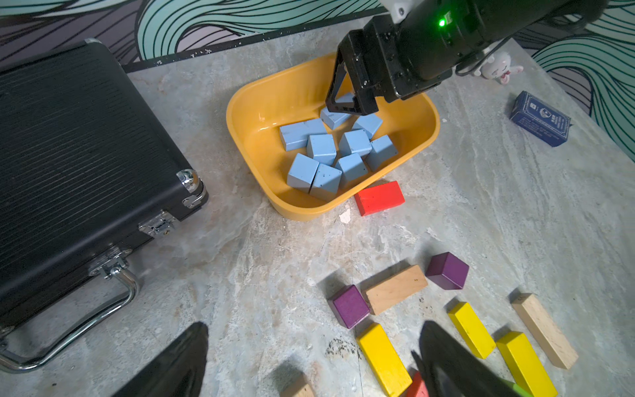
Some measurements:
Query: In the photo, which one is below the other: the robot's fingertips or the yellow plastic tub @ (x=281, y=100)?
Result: The robot's fingertips appear below the yellow plastic tub @ (x=281, y=100) in the photo.
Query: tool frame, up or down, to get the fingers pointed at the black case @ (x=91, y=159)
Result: In the gripper's own frame, the vertical direction toward the black case @ (x=91, y=159) is up.
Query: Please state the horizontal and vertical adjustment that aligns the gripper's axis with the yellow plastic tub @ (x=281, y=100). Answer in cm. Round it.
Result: Shift 4 cm left and 7 cm up.
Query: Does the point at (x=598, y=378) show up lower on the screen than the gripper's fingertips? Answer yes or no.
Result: Yes.
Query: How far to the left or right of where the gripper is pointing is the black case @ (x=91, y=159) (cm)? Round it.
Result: 20 cm left, approximately.
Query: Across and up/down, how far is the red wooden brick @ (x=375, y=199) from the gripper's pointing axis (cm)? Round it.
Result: The gripper should go 8 cm right and 4 cm down.
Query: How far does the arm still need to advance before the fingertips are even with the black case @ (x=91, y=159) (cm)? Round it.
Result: Close to 13 cm.
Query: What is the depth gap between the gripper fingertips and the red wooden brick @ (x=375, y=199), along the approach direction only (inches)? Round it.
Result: About 8 in along the axis.
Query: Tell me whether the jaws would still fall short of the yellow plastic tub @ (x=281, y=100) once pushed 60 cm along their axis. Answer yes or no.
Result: no
